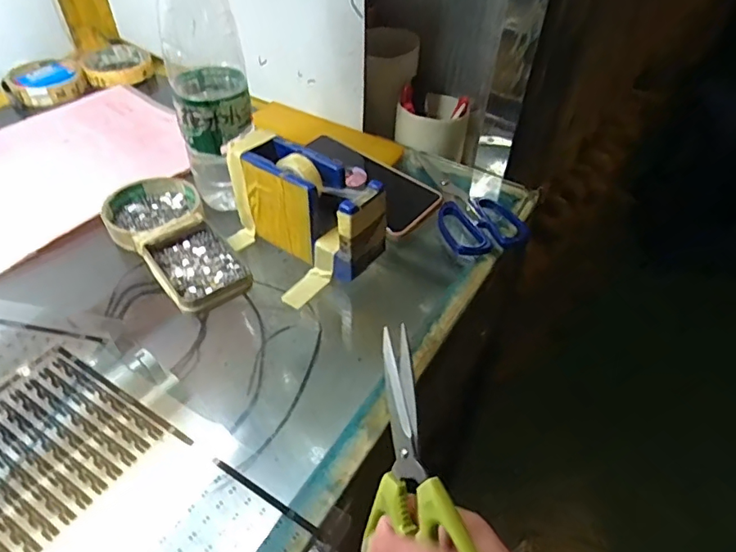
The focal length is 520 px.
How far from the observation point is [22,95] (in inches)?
25.01

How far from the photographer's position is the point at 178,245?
0.46 metres

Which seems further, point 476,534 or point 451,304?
point 451,304

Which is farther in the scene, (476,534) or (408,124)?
(408,124)

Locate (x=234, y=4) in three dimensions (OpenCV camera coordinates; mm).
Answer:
(-147, -300, 594)

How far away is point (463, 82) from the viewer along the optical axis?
0.61 meters

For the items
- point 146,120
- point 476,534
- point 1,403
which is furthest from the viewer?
point 146,120

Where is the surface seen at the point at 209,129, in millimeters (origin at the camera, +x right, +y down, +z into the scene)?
(-130, -120, 437)

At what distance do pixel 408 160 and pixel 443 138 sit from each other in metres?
0.04

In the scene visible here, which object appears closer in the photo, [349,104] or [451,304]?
[451,304]

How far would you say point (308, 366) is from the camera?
57.3cm

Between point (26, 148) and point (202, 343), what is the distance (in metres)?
0.28

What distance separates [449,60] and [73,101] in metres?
0.46

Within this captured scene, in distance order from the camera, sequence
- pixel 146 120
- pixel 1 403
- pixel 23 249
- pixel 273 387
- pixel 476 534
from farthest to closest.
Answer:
pixel 146 120 > pixel 273 387 > pixel 23 249 > pixel 1 403 > pixel 476 534

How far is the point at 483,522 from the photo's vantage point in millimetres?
276

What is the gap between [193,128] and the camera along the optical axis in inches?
17.29

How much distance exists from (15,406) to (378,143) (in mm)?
414

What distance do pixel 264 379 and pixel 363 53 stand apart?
358 millimetres

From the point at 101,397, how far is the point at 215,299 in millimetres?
105

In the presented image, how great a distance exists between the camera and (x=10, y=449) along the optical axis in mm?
326

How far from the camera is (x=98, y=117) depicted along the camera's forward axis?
625 mm

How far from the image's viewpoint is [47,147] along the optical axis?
0.58 meters

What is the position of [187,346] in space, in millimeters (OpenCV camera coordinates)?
(-207, 82, 601)
